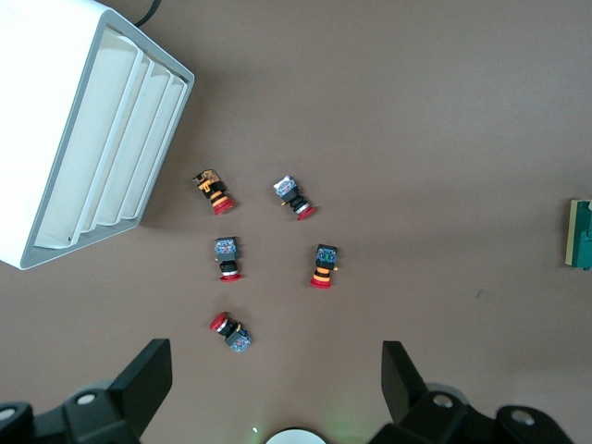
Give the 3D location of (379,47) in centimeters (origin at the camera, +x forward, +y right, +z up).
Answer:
(60.1, 13.6, 30.1)

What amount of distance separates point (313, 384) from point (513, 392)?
0.405 meters

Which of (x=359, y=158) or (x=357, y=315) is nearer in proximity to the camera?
(x=359, y=158)

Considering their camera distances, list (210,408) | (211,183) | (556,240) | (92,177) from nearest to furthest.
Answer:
1. (92,177)
2. (211,183)
3. (556,240)
4. (210,408)

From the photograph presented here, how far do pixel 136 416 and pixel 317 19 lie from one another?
0.631 m

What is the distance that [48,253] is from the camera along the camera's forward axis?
40.7cm

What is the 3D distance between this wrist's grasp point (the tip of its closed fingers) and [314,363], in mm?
582

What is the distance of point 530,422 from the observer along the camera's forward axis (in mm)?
94

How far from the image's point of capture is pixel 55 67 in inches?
13.16

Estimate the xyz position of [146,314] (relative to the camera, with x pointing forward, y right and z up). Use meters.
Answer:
(0.689, -0.294, -0.172)

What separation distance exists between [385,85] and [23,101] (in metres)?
0.508

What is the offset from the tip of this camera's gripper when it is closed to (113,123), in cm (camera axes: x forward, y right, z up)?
(25.6, -20.9, 18.3)

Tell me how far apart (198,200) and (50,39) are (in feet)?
1.138

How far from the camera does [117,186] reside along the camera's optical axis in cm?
52.0

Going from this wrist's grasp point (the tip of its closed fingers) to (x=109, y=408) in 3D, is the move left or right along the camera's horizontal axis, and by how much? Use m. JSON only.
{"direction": "left", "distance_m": 0.043}

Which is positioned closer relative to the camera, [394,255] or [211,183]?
[211,183]

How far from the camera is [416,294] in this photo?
67.9 cm

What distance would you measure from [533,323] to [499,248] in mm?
170

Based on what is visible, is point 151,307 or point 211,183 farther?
point 151,307

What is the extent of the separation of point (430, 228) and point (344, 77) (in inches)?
12.14

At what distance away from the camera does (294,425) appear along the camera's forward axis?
73.1 centimetres

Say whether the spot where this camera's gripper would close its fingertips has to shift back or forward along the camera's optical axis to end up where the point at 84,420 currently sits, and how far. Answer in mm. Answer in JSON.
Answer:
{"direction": "back", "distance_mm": 69}

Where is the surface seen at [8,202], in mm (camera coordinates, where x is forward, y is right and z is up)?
(359, -293, 24)

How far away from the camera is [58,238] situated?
0.418 m

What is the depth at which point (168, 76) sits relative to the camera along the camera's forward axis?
528mm

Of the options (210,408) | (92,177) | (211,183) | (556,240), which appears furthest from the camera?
(210,408)

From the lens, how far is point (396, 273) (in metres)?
0.672
